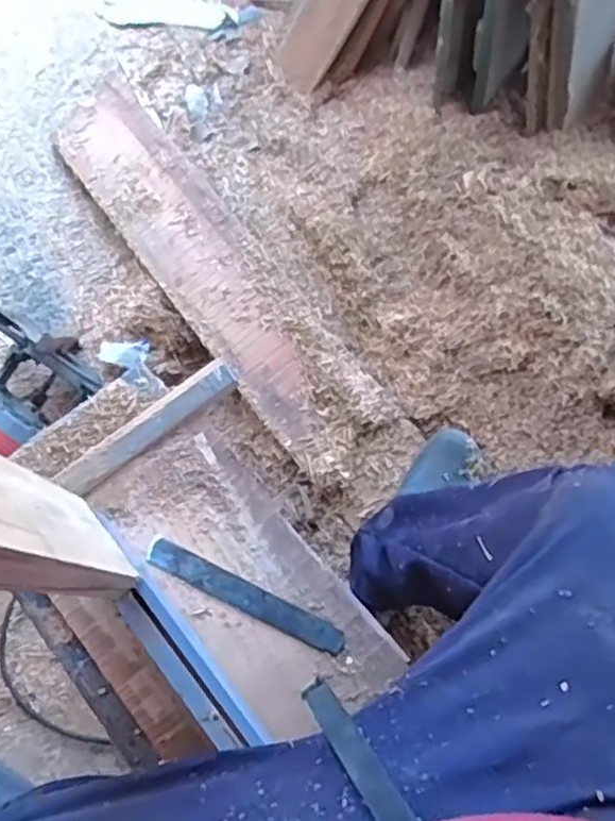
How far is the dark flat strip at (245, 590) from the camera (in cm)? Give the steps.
Endpoints: (149, 547), (344, 646)
Real size ≈ 21.5 cm
Size in pixels = √((344 - 149)² + (646 - 547)²) = 219 px
Focal length ≈ 700 px
Distance from the camera = focal length × real size / size in pixels = 700 × 21.5 / 219 = 68.7 cm
